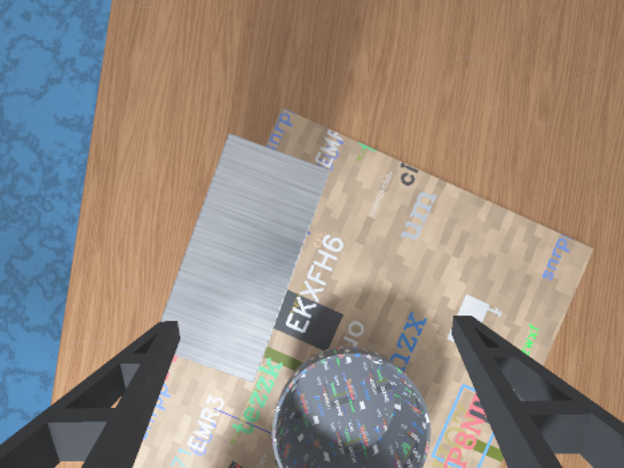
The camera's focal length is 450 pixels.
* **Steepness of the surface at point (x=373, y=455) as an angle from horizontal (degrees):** 65°
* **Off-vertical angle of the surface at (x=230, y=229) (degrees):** 90°
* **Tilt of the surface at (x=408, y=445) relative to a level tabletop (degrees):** 78°
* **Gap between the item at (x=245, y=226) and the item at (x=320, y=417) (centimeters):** 5.4 cm
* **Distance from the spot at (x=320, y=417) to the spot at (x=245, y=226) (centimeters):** 31.7 cm
